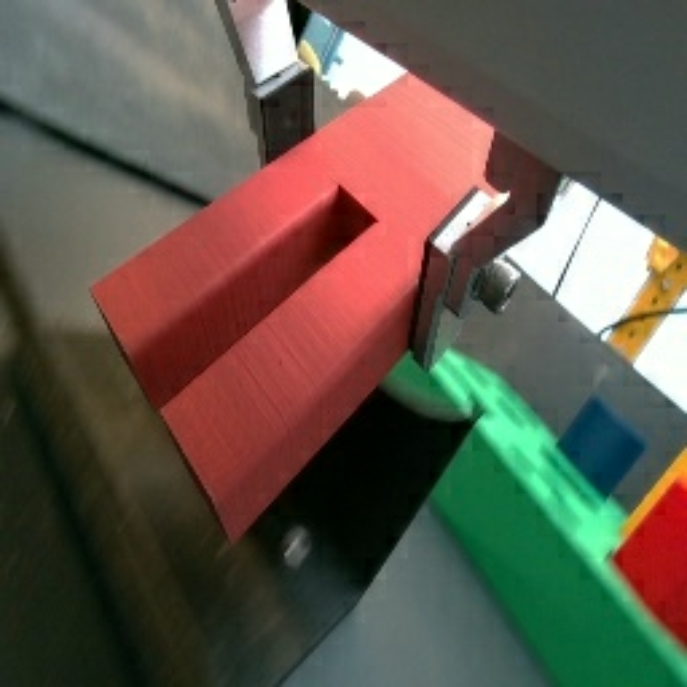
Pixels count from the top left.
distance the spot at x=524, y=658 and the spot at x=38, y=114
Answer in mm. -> 370 mm
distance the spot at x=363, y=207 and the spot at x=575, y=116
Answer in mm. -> 77 mm
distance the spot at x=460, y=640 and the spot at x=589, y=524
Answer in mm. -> 127 mm
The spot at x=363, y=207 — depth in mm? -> Estimated at 134 mm.
